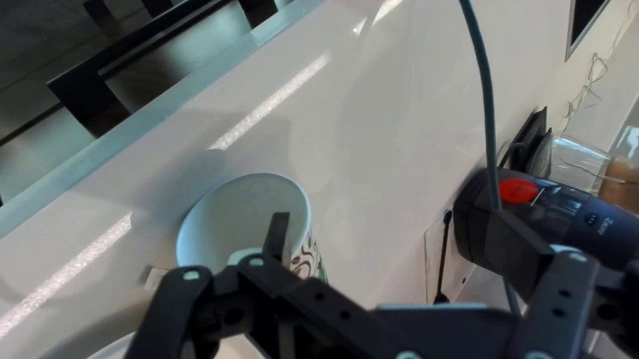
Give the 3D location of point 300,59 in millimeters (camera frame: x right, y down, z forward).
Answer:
(-16, -94, 280)

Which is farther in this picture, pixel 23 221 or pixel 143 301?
pixel 143 301

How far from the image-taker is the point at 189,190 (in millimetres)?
245

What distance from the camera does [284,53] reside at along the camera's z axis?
0.27 meters

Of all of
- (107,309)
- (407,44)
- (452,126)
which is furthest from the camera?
(452,126)

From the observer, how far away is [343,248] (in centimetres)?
38.3

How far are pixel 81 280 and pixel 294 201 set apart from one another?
0.13 metres

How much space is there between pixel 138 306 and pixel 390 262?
0.992ft

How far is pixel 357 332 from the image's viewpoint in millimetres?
78

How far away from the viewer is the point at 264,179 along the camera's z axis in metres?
0.26

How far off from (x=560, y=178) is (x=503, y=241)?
691 mm

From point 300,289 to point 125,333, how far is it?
20.4cm

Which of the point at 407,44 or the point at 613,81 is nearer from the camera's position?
the point at 407,44

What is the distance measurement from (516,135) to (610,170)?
16.4 cm

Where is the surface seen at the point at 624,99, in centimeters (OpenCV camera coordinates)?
(78.2, -21.3, 95.0)

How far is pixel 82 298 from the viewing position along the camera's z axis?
0.707 ft

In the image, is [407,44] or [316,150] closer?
[316,150]

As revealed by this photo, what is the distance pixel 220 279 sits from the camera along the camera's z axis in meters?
0.12

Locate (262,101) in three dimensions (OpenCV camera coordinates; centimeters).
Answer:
(-4.4, -5.9, 26.6)

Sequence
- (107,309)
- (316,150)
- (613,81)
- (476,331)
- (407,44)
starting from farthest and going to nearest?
(613,81) > (407,44) > (316,150) > (107,309) > (476,331)

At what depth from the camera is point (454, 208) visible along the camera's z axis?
1.812 feet

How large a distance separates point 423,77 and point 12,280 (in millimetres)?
383

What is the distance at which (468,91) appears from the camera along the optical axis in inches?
19.14
